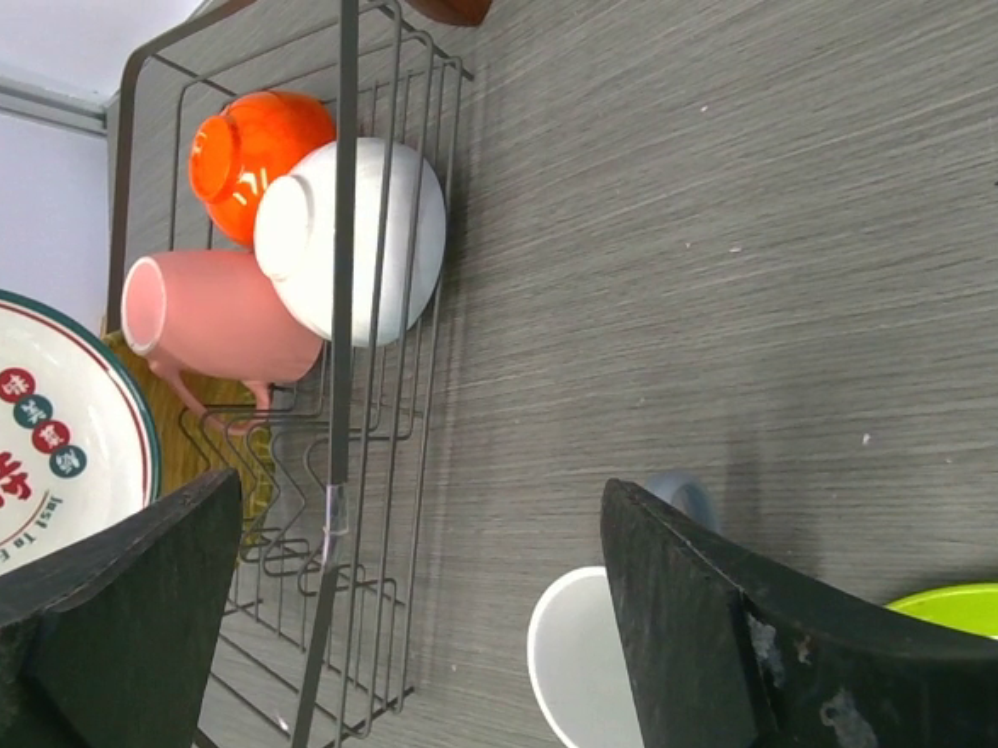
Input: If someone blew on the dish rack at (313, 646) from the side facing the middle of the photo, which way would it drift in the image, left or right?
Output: left
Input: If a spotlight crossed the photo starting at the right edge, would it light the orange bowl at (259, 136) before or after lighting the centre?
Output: after
